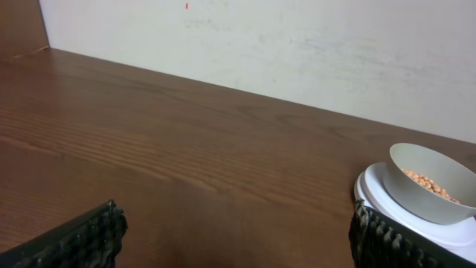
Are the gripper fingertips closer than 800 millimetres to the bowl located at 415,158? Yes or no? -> Yes
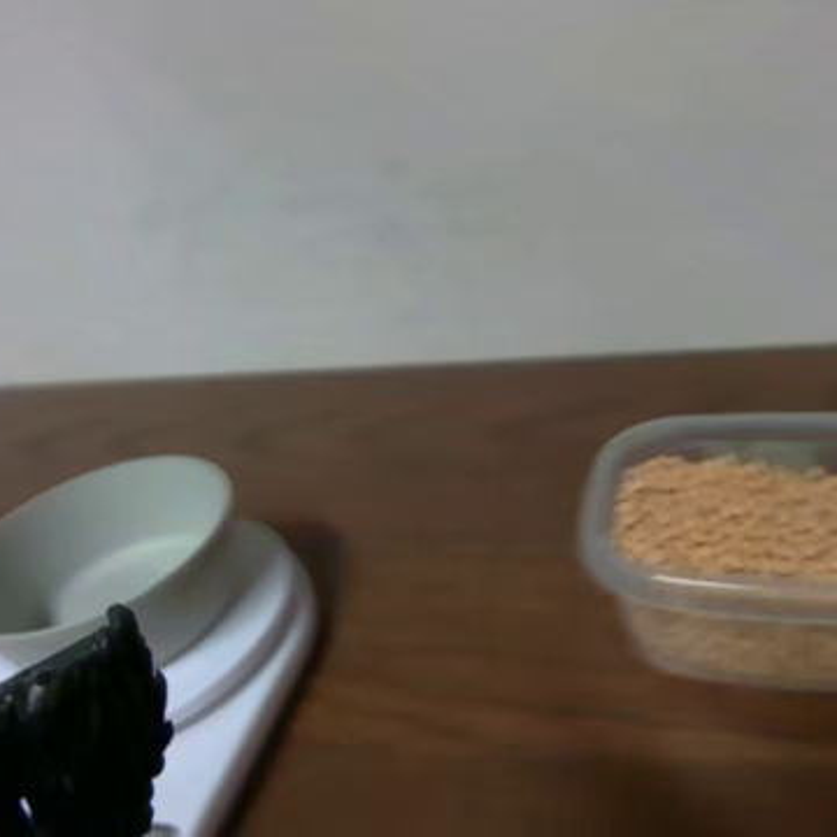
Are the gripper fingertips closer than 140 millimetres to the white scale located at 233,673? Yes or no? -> No
